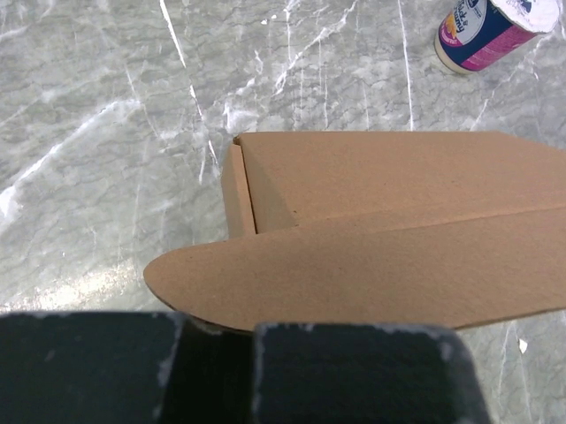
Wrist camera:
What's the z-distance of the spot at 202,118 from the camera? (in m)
0.222
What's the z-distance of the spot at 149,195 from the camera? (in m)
0.199
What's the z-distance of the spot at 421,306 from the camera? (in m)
0.067
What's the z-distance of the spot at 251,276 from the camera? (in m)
0.074
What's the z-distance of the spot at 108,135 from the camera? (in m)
0.201
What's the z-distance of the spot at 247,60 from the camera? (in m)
0.244
